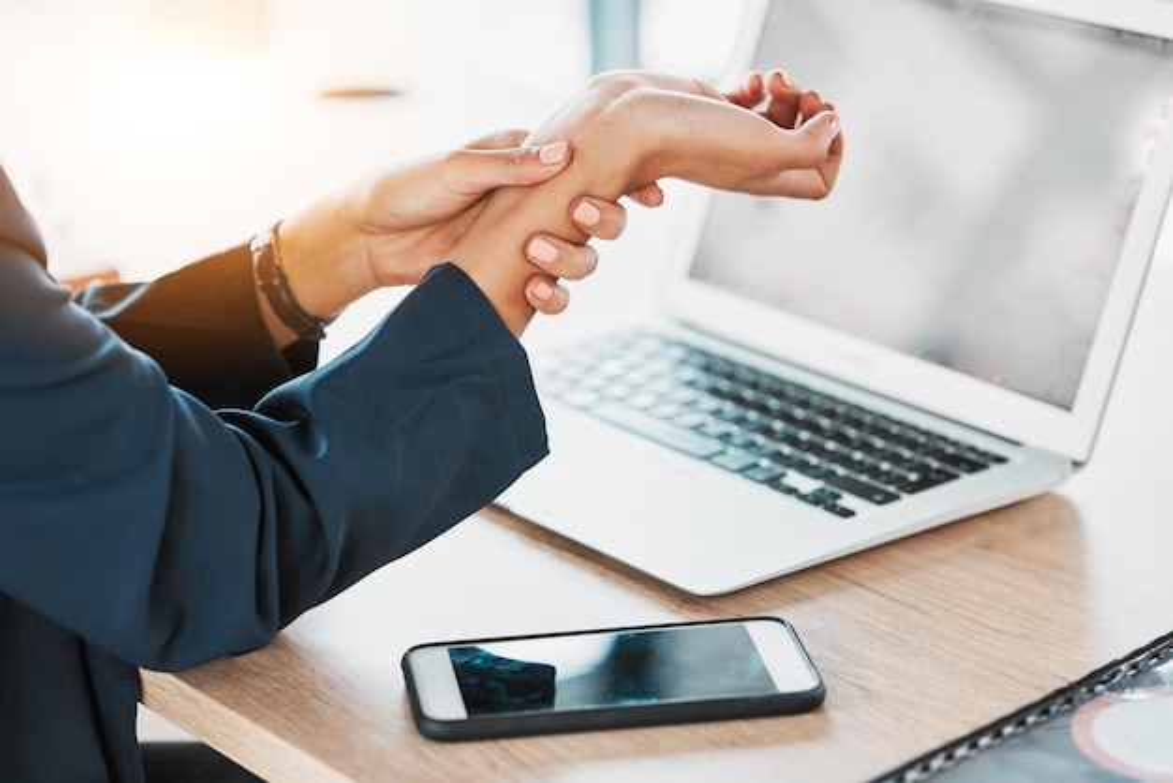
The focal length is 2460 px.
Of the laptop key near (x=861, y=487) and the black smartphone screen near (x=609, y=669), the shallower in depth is the black smartphone screen.
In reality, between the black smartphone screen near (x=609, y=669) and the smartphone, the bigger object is the smartphone.
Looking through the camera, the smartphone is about 34.4 inches away.
